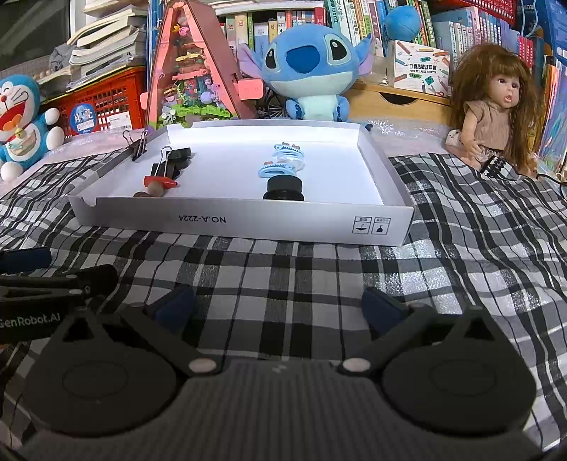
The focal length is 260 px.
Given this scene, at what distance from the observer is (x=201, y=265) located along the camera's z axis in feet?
0.558

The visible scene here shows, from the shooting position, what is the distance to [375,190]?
0.826 feet

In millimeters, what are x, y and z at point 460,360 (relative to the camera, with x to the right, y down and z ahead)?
(45, 34, 48)

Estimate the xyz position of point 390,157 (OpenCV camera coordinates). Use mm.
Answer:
(145, -90, 322)

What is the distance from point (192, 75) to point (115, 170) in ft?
0.645

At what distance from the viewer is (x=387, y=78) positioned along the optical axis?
407mm

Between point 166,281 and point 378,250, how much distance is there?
14.7 cm

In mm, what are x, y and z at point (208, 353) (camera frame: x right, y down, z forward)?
(-37, 65, 121)

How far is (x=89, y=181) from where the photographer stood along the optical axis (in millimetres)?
220

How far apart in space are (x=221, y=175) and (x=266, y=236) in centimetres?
11.9

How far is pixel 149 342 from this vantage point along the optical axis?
0.202 ft

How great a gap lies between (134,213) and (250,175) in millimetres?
128

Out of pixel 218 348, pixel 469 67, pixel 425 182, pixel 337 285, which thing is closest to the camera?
pixel 218 348

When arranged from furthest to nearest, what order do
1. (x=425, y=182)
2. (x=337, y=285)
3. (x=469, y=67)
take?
(x=469, y=67) > (x=425, y=182) > (x=337, y=285)

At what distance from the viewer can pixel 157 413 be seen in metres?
0.038

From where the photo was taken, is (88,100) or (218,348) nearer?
(218,348)

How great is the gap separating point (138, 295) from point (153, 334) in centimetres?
9.9

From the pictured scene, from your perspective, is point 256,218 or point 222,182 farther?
point 222,182

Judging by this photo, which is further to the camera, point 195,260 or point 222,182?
point 222,182

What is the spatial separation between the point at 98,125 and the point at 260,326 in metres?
0.604

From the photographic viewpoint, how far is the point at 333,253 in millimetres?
180

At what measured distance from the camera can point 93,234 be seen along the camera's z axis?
197 mm

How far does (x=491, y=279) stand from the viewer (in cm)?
15.0
